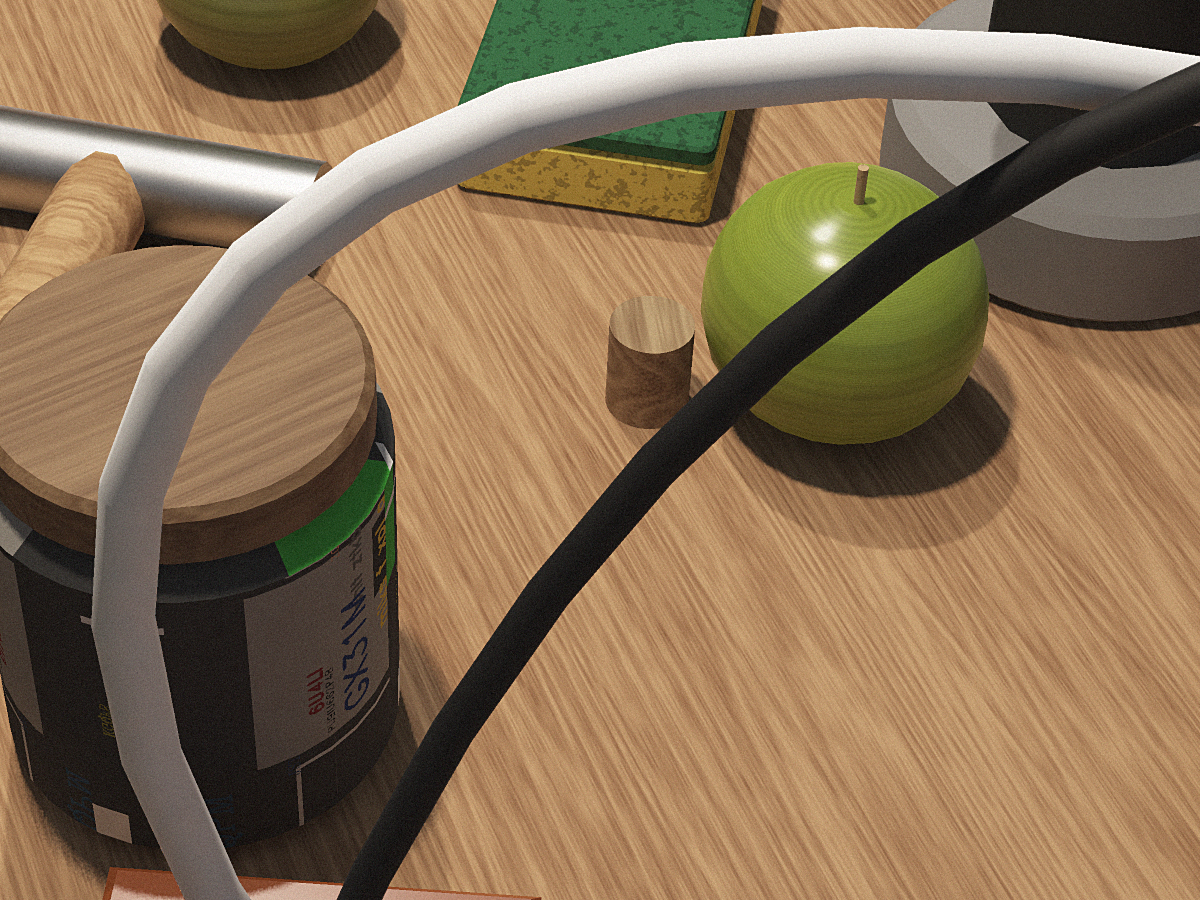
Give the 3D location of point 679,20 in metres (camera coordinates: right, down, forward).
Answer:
(0.022, -0.118, 0.729)

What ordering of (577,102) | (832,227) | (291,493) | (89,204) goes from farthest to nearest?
(89,204)
(832,227)
(291,493)
(577,102)

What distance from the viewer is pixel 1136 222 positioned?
0.663m

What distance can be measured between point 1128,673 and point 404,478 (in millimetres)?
176

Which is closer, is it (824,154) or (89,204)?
(89,204)

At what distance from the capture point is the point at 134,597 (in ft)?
1.288

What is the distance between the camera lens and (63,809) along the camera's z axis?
21.85 inches

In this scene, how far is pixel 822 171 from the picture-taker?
629 millimetres

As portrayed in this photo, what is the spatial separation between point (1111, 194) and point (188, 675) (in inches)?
11.16

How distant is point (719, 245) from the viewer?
2.073ft

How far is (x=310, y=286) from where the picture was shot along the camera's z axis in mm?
530

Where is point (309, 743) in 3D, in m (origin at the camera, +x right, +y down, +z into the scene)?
(-0.059, 0.060, 0.539)

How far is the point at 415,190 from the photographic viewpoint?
35.1 centimetres

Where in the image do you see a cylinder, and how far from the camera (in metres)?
(649, 361), 0.636 metres

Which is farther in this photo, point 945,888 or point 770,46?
point 945,888

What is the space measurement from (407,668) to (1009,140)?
0.216 meters

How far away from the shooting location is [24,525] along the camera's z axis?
50.2 cm

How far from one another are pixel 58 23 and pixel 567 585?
0.403 meters
